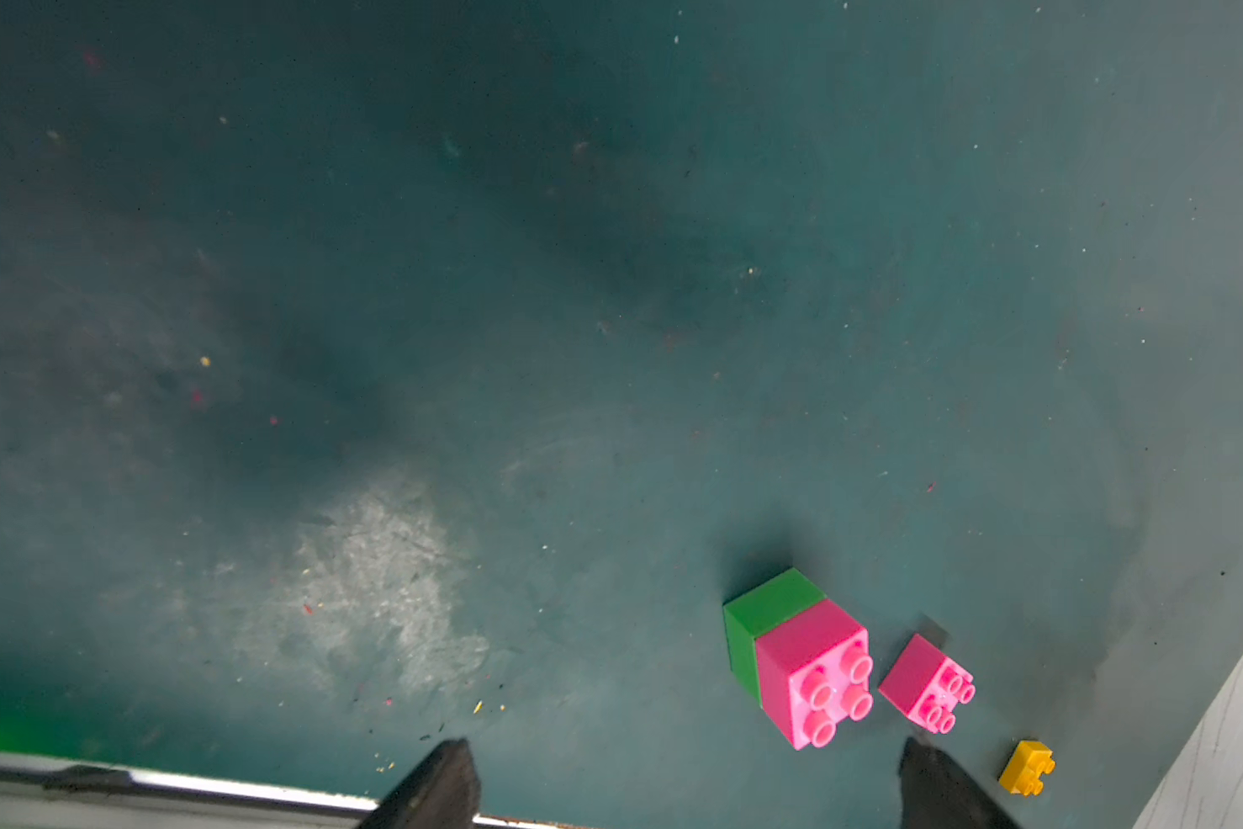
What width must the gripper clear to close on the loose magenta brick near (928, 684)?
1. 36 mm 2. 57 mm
1

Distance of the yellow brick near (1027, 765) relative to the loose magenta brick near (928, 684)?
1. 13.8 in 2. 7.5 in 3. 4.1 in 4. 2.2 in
2

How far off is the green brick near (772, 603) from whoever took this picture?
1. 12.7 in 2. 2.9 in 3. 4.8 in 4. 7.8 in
4

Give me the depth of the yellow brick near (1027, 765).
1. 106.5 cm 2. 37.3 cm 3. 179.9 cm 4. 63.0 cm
2

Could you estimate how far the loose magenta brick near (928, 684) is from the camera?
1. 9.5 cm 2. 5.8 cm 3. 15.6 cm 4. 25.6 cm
4

